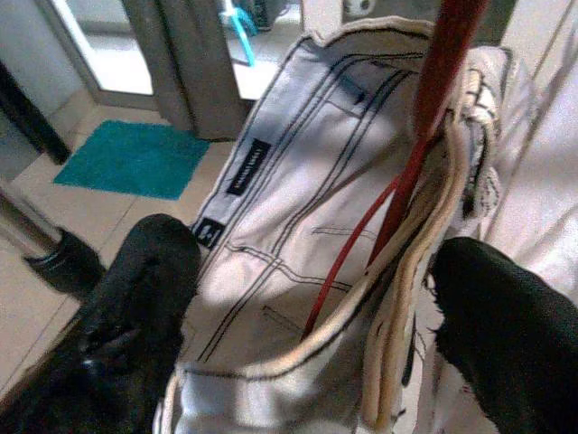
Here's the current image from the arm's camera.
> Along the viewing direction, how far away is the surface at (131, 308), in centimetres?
6.6
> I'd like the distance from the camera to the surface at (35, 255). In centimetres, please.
20.1
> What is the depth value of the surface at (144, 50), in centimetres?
92.7
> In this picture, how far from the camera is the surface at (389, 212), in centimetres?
9.5
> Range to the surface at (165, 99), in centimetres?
101.0
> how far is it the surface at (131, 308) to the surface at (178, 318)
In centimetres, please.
1.5
